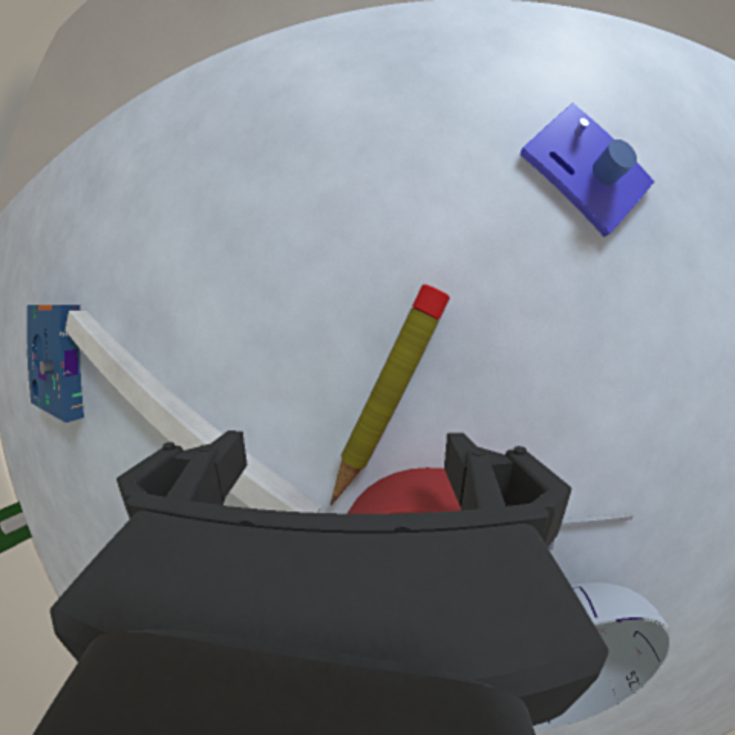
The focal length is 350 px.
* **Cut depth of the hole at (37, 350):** 4 mm
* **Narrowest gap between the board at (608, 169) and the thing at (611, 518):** 157 mm
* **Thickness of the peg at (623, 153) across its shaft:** 16 mm
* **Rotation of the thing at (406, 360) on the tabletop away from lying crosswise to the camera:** 65 degrees
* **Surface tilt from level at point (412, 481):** 90 degrees
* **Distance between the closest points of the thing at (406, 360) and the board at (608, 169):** 86 mm
